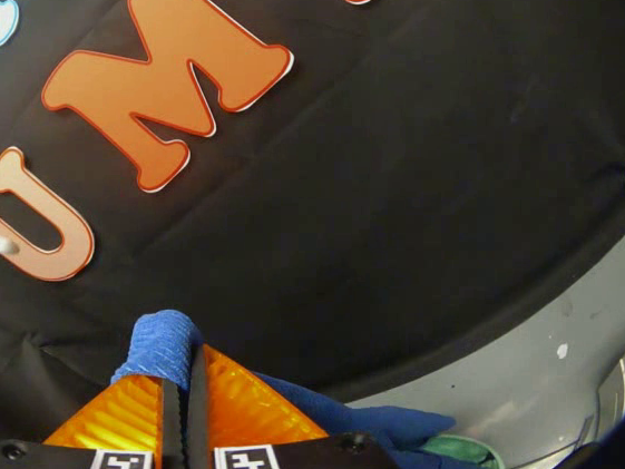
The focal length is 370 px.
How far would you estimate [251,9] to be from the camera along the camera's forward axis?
49.4 centimetres

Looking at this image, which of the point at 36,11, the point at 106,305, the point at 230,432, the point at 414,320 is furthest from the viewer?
the point at 414,320

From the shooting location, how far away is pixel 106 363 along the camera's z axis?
730mm

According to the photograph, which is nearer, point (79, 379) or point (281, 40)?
point (281, 40)

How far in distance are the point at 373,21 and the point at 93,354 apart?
1032 mm

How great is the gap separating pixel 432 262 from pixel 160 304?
2.135ft

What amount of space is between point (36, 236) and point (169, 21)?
1.875 ft

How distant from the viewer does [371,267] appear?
0.817m

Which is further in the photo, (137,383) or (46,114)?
(46,114)

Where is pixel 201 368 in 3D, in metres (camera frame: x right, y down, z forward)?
(-0.038, 0.059, 0.123)

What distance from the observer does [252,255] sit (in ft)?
2.382

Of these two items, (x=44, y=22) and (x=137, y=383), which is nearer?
(x=137, y=383)

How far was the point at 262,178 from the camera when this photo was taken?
649mm

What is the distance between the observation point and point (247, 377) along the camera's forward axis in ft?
0.406

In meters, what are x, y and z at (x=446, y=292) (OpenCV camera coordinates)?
(0.382, 0.181, 0.934)

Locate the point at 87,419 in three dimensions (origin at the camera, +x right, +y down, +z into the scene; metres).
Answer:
(-0.059, 0.067, 0.079)

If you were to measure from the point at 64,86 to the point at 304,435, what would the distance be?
2.261ft

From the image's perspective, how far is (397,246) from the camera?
2.625 feet

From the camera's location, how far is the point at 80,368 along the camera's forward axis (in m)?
0.706

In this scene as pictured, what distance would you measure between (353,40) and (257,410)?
25.44 inches

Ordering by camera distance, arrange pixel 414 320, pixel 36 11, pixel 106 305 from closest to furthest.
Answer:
pixel 36 11
pixel 106 305
pixel 414 320

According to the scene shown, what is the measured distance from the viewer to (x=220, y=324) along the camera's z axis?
0.799m

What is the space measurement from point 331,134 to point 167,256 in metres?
0.424
